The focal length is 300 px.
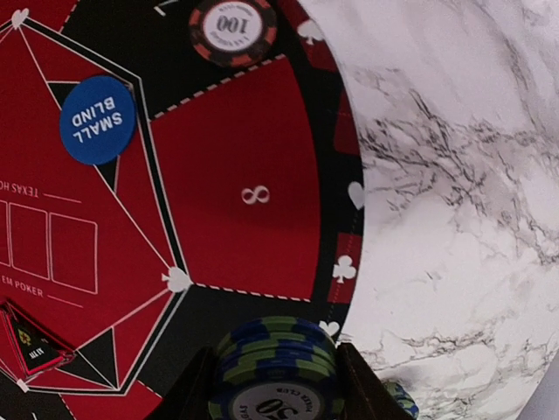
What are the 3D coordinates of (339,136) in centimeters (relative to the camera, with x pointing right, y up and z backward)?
(3.5, 3.7, -15.2)

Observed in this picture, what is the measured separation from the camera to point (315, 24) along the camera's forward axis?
0.141 meters

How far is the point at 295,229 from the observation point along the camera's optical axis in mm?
159

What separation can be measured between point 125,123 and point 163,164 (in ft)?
0.099

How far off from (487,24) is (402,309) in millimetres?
208

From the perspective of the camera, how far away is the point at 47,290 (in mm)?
156

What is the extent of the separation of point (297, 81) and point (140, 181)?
97mm

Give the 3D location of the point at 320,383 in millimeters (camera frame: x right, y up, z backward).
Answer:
(13, -47, -71)

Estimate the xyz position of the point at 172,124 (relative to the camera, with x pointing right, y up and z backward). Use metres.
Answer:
(-0.051, 0.042, -0.145)

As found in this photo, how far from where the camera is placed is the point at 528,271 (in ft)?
0.603

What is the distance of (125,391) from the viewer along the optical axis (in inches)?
6.80

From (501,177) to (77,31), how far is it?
0.939 feet

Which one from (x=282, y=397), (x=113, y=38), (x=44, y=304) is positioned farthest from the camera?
(x=44, y=304)

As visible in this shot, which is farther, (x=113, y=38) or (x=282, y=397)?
(x=113, y=38)

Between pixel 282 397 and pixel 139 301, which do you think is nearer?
pixel 282 397

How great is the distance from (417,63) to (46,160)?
0.738 ft

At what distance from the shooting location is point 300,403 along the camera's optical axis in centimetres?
7.3

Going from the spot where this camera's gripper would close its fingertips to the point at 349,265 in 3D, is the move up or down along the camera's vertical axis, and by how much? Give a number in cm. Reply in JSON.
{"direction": "up", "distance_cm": 1.9}

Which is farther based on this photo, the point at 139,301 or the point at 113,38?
the point at 139,301

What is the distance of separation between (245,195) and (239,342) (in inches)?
3.41

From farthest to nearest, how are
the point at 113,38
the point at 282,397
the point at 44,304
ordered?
the point at 44,304, the point at 113,38, the point at 282,397

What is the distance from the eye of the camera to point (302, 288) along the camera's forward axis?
166 mm

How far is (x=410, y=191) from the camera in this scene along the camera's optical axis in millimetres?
163

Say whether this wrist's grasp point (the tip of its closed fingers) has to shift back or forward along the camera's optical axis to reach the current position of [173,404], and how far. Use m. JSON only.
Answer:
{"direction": "back", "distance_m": 0.033}

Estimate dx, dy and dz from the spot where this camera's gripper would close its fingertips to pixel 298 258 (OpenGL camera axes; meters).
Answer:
(0.013, 0.024, -0.068)

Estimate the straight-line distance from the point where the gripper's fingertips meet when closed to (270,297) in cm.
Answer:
7.2

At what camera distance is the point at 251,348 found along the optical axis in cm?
7.5
